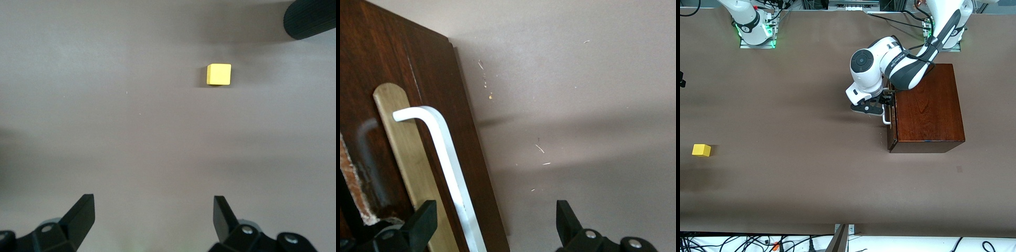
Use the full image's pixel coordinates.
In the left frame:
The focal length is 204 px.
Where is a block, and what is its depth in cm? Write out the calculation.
Pixel: (219, 73)
Edge pixels: (218, 63), (218, 85)
Size in the image = 85 - 63 = 22 px
Physical size ≈ 5.1 cm
Distance from the camera = focal length · physical size / size in the image = 204 · 5.1 / 22 = 47.3 cm
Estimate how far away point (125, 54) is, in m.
0.534
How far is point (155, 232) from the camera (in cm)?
63.5
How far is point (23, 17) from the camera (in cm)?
51.8
